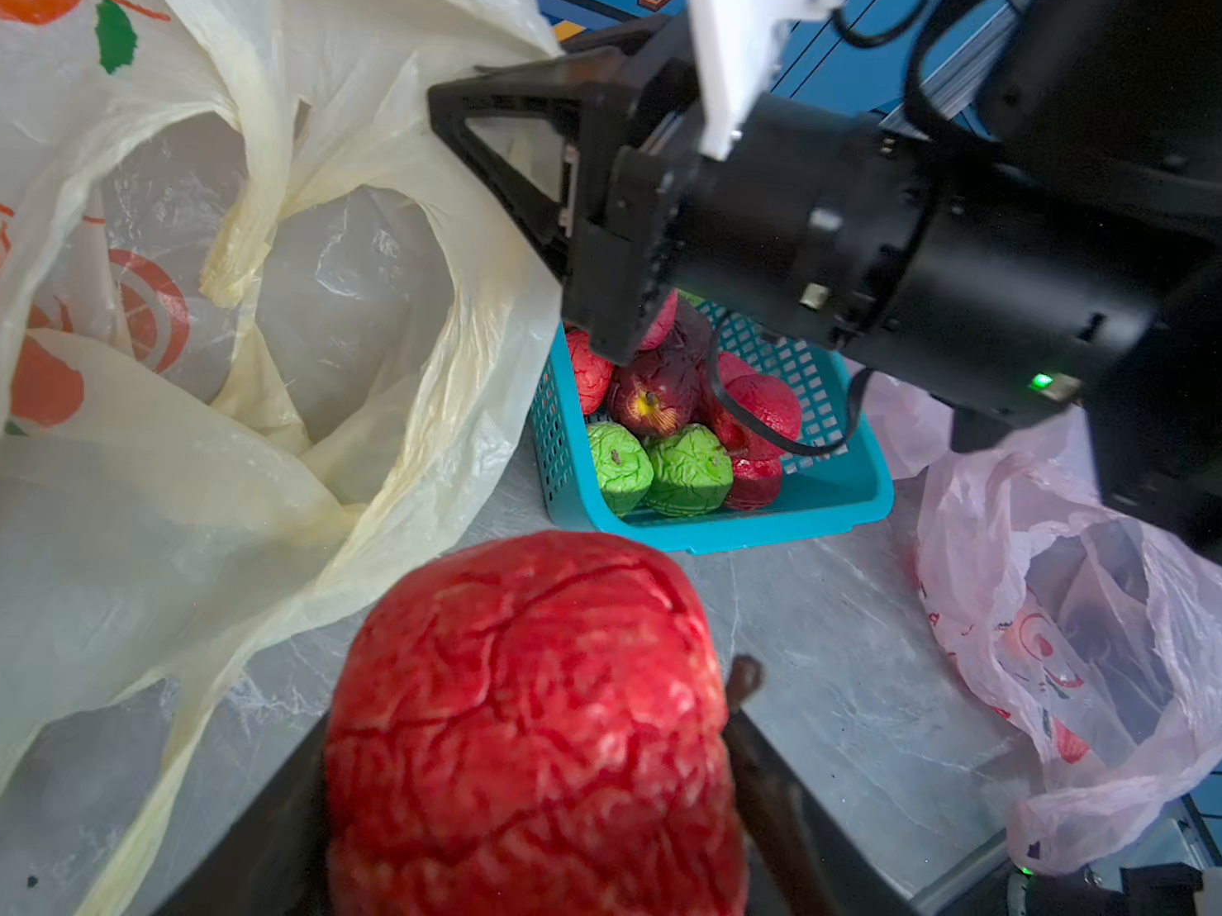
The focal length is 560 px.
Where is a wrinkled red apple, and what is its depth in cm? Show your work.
Location: (651, 387)
Edges: (610, 396), (698, 390)
Apparent size = √((698 - 610)² + (396 - 390)²) = 88 px
Actual size ≈ 6.5 cm
Depth = focal length × actual size / apparent size = 560 × 6.5 / 88 = 41.4 cm
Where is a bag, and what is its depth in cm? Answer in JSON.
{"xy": [1175, 694], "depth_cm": 45.3}
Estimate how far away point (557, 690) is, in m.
0.071
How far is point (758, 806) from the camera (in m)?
0.073
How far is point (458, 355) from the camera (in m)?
0.216
